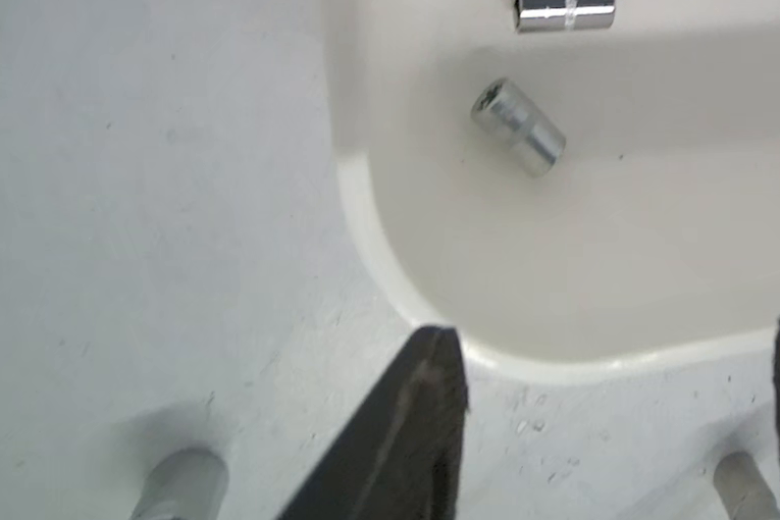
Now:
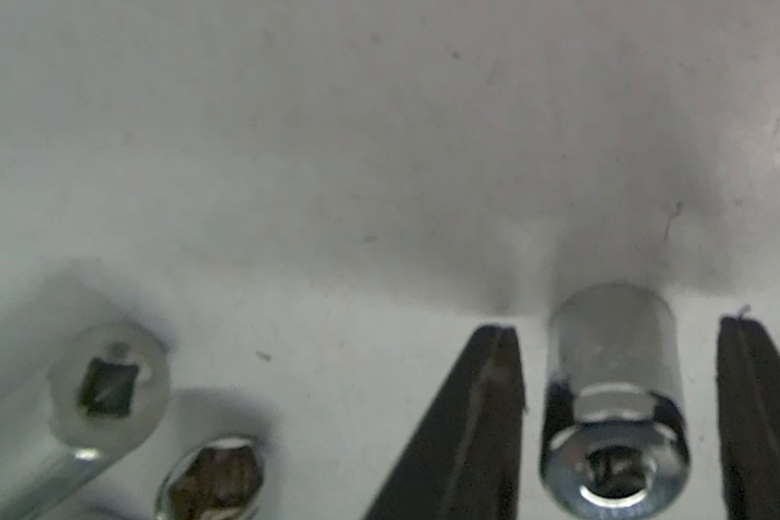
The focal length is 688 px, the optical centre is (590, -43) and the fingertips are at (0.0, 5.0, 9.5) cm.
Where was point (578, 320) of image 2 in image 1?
[154, 480]
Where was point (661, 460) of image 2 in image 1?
out of view
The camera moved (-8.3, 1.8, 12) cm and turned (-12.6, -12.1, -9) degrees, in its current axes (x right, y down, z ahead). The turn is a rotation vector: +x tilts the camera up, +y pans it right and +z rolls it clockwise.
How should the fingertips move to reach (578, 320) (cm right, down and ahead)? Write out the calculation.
In image 1: (154, 480)
Lens distortion: small
With the camera's turn undone = (154, 480) rotated by (12.6, 12.1, 9) degrees = (322, 189)
Disparity in x = 322 - 578 = -256 px
Pixels from centre = 322 - 590 = -268 px
Depth = (focal length · move right - pixels from centre · move ahead) / disparity = (688 · (-8.3) - (-268) · 12) / (-256) = (-5710.4 - (-3216)) / (-256) = -2494.4 / (-256) = 9.7 cm
Right of the camera ≈ -0.2 cm
Down from the camera ≈ 4.8 cm
From the fingertips = (right, down, depth) - fingertips = (-0.2, 4.8, 9.7) - (0.0, 5.0, 9.5) = (-0.2, -0.2, 0.2) cm
Between the fingers? yes
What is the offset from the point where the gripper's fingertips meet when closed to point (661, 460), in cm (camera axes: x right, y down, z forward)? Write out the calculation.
In image 1: out of view, so can't triangulate
Depth by eye ≈ 8.7 cm
Right of the camera ≈ 0.9 cm
Down from the camera ≈ 6.0 cm
From the fingertips = (right, down, depth) - fingertips = (0.9, 6.0, 8.7) - (0.0, 5.0, 9.5) = (0.9, 1.0, -0.8) cm
Between the fingers? yes
